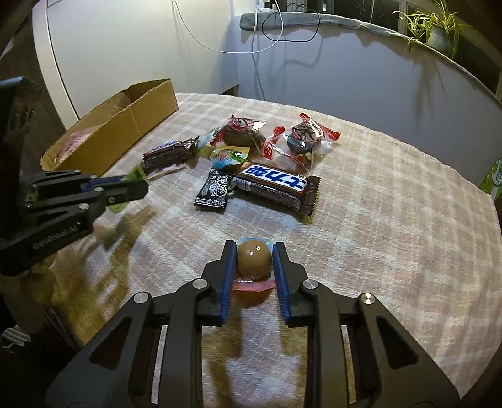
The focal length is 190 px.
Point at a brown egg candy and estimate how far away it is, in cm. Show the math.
Pixel: (253, 252)
Endpoints: (254, 239), (254, 279)
Size in pixels = 279 − 239 = 40 px
True size ≈ 2.6 cm
Depth = focal length × true size ÷ size in pixels = 190 × 2.6 ÷ 40 = 12.3 cm
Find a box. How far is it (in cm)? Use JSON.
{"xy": [138, 108], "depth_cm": 23.5}
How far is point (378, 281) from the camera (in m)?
0.115
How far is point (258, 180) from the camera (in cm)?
16.2
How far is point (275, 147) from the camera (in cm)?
19.2
